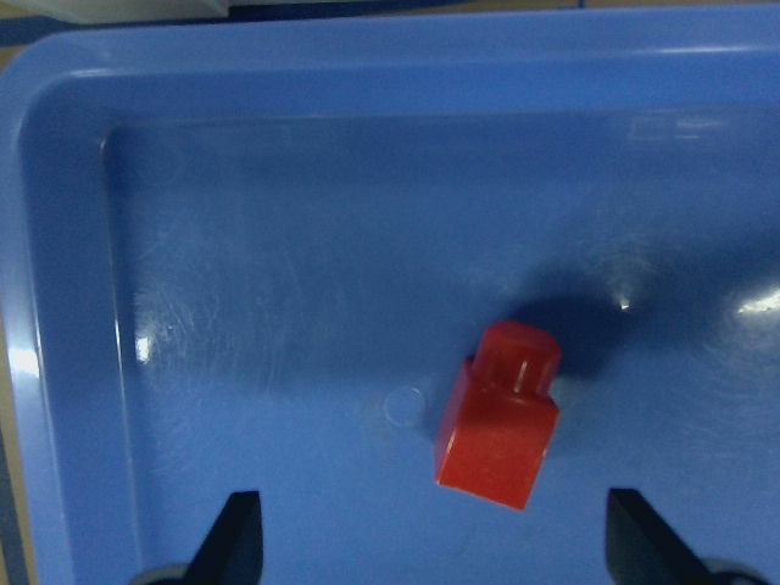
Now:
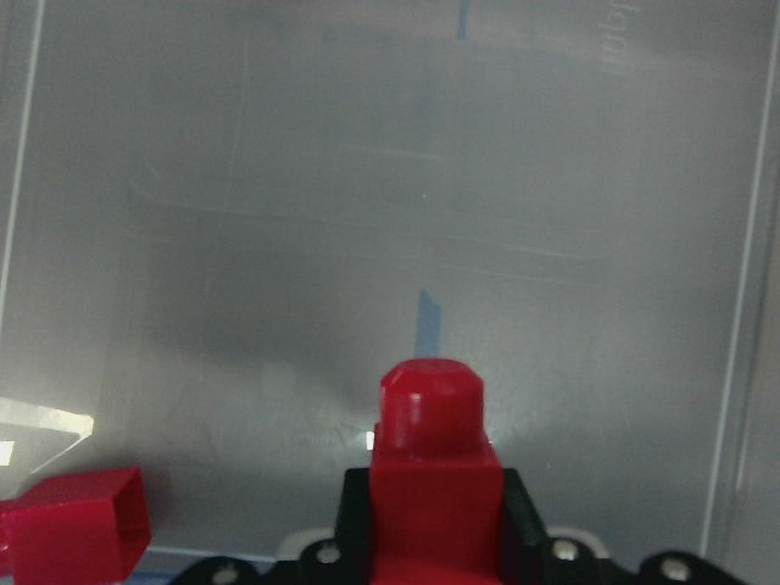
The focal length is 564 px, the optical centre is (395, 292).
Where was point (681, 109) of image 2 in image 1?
out of view
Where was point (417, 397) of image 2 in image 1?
moved
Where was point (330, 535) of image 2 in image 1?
on the gripper
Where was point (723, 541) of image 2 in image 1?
out of view
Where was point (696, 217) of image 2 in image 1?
out of view
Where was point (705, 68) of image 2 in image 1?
out of view
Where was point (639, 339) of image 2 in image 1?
out of view
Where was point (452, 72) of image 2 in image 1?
out of view
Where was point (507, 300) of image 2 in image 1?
out of view
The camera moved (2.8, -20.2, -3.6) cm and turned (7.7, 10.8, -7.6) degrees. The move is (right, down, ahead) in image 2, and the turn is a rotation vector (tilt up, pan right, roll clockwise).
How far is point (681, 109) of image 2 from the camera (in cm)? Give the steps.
Same point in image 1: out of view, so can't triangulate
Depth ~ 24.6 cm
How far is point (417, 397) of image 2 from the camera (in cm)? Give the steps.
Same point in image 1: it moved, so can't triangulate
Depth ~ 14.1 cm
